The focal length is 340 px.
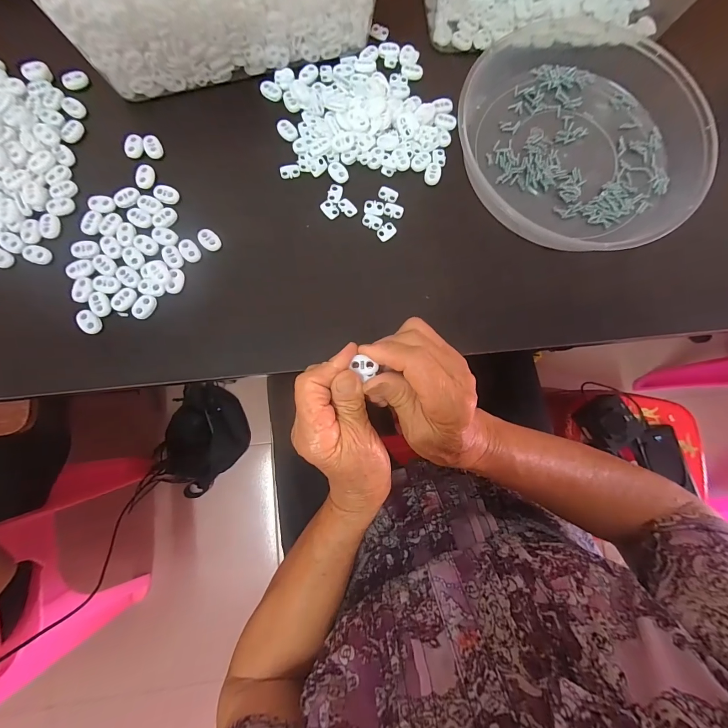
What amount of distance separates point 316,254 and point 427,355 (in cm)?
17.0

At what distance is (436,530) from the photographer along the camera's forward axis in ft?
0.987

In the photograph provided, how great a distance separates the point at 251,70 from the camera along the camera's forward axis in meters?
0.337

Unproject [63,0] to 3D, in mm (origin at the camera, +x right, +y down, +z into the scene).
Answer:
(-221, -268, 248)

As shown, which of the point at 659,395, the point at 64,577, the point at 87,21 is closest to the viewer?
the point at 87,21

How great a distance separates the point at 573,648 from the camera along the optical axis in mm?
186

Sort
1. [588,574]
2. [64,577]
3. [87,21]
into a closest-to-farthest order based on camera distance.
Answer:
[588,574], [87,21], [64,577]

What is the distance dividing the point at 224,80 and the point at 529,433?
44.4 cm

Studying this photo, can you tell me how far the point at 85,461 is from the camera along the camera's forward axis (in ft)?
2.546

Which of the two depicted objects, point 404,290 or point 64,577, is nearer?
point 404,290

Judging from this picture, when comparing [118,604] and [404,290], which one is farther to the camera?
[118,604]

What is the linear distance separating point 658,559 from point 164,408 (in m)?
1.103

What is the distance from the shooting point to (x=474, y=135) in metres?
0.342

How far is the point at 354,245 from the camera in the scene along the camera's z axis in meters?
0.322

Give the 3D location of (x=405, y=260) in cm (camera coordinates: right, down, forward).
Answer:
(4.1, -10.2, 33.1)

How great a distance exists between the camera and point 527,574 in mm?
232

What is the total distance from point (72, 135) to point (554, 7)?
1.680 ft

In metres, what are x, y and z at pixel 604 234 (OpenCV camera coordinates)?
(0.238, -0.127, 0.332)

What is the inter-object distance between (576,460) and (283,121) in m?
0.407

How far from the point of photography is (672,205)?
1.055 ft

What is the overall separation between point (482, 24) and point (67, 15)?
1.247 ft

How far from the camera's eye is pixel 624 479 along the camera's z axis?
27.4 cm

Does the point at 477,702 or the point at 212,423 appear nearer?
the point at 477,702
